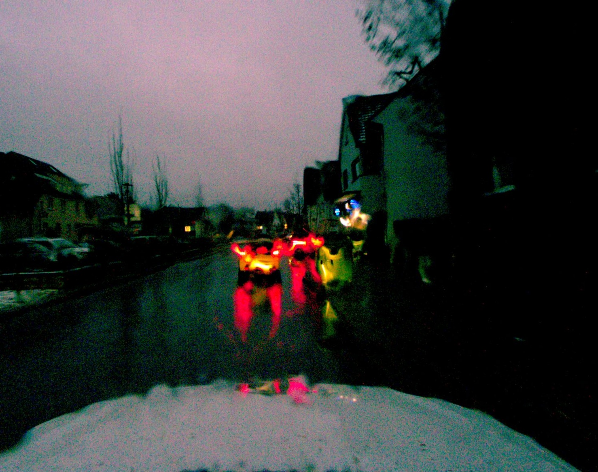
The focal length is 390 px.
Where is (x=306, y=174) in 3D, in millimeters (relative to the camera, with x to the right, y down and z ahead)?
(906, -9167, 59810)

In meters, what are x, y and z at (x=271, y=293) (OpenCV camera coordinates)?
(-1.04, 2.08, 14.15)

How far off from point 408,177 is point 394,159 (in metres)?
1.02

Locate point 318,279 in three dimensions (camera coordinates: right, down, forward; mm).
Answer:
(605, 1455, 13408)

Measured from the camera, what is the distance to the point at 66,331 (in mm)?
6238

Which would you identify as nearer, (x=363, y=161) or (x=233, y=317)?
(x=233, y=317)

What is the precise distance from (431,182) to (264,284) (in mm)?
9197

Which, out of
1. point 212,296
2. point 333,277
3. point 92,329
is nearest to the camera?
point 92,329

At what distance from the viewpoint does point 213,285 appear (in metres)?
12.1

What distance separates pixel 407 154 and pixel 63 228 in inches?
1498

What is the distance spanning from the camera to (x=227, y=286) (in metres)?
11.8

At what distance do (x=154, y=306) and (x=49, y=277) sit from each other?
435 centimetres

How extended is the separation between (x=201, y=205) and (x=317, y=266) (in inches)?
1145

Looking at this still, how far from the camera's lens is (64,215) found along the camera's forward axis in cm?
4088

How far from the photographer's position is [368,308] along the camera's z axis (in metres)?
8.05

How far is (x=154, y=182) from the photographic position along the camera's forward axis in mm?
24271

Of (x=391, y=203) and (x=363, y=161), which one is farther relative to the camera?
(x=363, y=161)

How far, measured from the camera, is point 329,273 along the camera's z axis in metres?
10.9

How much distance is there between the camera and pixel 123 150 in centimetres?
1799

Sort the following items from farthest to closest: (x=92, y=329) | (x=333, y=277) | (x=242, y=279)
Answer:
(x=242, y=279), (x=333, y=277), (x=92, y=329)

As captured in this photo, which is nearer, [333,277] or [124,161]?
[333,277]

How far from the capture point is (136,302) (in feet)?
29.4

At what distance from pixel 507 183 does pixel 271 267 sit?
25.2 feet
